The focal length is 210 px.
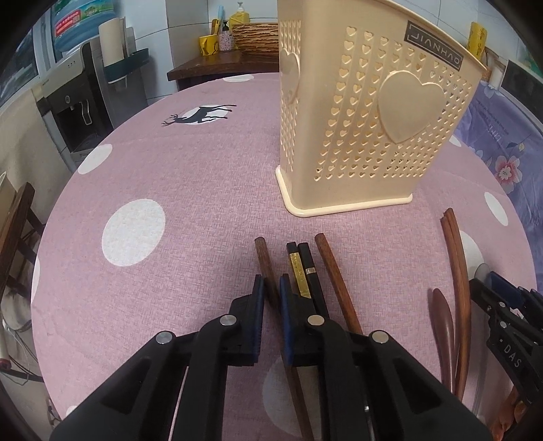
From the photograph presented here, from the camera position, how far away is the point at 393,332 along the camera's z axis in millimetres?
112

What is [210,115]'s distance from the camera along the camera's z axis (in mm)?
264

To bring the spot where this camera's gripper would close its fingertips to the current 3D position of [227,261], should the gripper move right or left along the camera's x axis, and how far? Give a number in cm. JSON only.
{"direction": "left", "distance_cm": 3.1}

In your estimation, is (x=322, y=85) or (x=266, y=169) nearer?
(x=322, y=85)

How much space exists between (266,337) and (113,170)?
25.7 cm

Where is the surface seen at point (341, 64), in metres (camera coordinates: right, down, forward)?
(0.031, -0.072, 0.067)

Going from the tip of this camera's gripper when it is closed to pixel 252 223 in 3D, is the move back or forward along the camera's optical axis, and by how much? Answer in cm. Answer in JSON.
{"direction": "forward", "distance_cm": 2.9}

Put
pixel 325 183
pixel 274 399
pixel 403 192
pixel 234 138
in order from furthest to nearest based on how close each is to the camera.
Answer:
pixel 234 138 → pixel 403 192 → pixel 325 183 → pixel 274 399

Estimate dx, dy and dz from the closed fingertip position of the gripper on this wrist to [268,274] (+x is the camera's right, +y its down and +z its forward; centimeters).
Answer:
(-0.2, -0.4, 0.4)

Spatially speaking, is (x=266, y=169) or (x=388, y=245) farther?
(x=266, y=169)

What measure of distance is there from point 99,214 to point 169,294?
0.131m

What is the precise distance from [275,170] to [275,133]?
7.6 centimetres

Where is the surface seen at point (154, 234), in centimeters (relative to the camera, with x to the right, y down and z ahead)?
(-9.7, 0.5, 15.2)

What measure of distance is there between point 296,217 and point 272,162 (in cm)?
7.1

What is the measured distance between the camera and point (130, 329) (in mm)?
108

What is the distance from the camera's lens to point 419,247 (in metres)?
0.149

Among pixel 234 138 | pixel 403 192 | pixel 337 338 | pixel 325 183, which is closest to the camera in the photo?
pixel 337 338

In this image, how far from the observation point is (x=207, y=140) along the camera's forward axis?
225mm

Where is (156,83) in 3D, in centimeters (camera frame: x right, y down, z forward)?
(-47.6, -59.4, 60.8)

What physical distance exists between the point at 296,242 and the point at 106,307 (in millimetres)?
159

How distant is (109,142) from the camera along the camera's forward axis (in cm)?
24.2

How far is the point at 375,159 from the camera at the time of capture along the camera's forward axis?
125 millimetres

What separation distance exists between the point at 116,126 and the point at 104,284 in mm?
734

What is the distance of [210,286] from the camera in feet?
0.429

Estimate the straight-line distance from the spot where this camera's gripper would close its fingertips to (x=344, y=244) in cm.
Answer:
6.3

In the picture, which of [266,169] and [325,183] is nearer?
[325,183]

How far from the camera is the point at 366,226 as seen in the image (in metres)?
0.160
